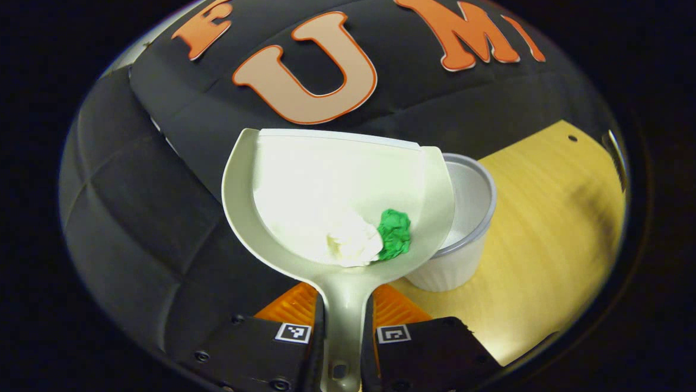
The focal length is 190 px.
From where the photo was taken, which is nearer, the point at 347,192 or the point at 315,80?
the point at 347,192

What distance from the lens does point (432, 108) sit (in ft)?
1.002

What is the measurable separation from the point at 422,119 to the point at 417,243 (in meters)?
0.292

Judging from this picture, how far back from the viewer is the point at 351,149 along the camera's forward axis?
164 mm

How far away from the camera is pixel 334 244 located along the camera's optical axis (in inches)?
5.89

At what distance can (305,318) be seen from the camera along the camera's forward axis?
7.8 cm

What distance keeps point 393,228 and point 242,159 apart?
5.74 inches

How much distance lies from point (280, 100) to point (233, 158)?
0.631ft

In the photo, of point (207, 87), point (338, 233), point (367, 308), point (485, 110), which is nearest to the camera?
point (367, 308)

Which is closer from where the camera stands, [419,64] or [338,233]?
[338,233]

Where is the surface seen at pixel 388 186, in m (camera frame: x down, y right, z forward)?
(-0.010, 0.036, 0.165)

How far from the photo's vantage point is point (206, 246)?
17.07 inches

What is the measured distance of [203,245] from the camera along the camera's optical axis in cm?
43.2

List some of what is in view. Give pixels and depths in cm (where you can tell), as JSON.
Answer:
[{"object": "white ribbed garbage bin", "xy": [457, 240]}, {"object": "green paper wad", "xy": [394, 233], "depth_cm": 15.5}, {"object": "white paper wad", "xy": [354, 240], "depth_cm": 15.1}, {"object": "cream dustpan", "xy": [318, 181], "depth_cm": 15.7}]

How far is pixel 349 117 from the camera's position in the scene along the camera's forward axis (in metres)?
0.305

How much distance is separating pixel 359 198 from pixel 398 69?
0.274 metres

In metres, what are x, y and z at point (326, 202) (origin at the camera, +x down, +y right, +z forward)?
(0.006, -0.018, 0.157)

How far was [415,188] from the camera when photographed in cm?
16.9
